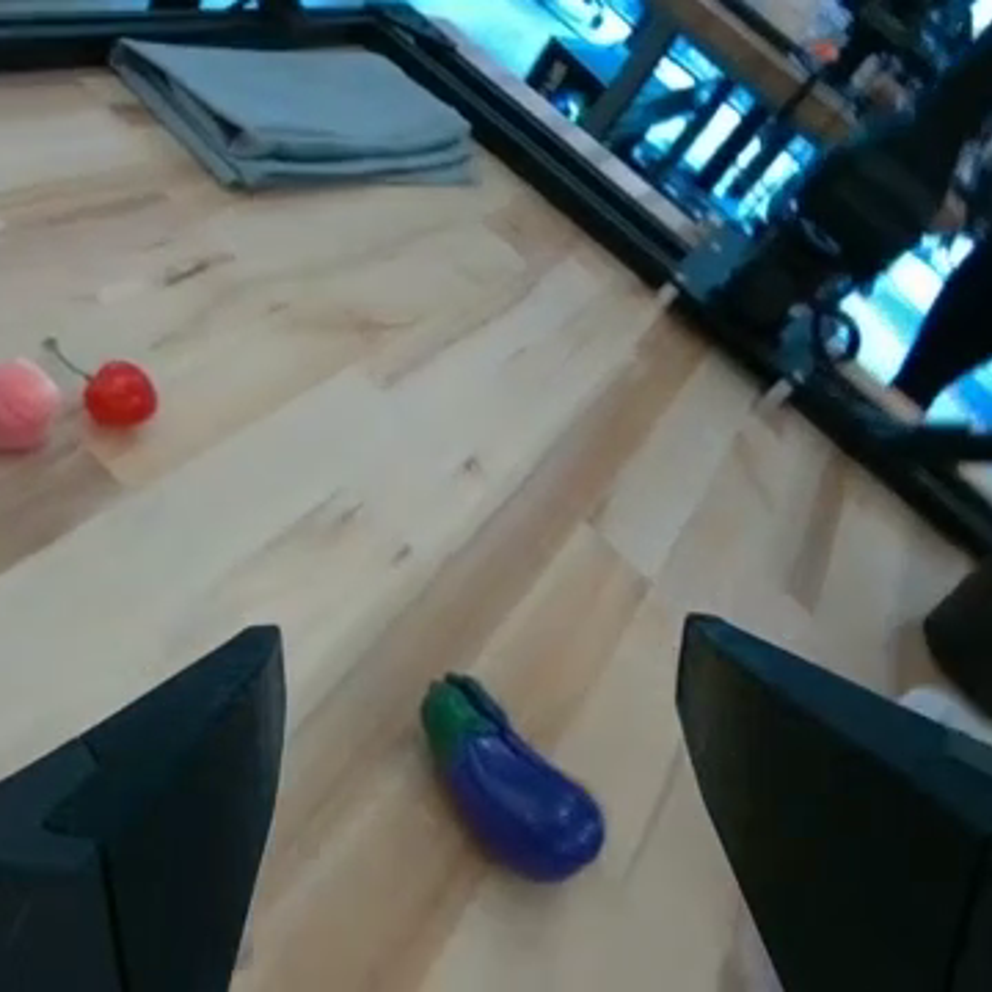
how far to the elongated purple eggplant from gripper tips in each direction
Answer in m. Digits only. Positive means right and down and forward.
[0.033, 0.132, 0.130]
